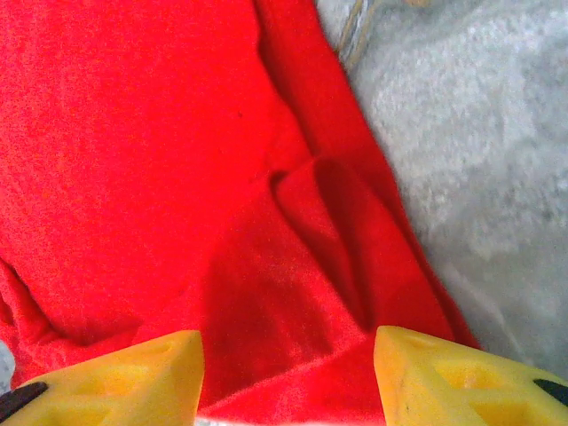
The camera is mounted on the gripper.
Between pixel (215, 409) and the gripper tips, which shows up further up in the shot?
the gripper tips
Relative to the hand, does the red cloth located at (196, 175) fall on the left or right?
left
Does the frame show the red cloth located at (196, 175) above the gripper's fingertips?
yes
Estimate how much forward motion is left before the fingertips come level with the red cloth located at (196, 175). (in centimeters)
about 6.8 centimeters
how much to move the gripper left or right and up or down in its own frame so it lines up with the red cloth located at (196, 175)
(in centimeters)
3.8 centimeters to the left, then 2.5 centimeters up
